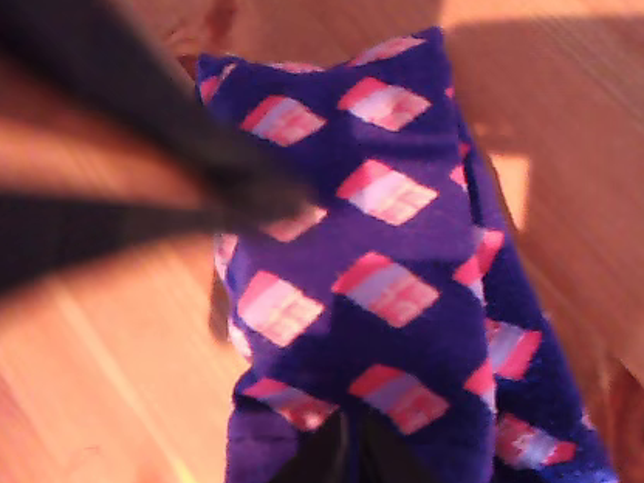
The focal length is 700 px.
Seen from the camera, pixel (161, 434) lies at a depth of 25.7 cm.
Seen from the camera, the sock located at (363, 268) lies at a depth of 17.0 cm.
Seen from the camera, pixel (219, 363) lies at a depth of 25.0 cm.
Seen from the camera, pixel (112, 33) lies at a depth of 11.1 cm.
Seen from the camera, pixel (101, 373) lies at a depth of 26.9 cm.
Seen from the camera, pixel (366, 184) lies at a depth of 17.8 cm.
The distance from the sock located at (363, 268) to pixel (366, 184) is 2.3 cm.
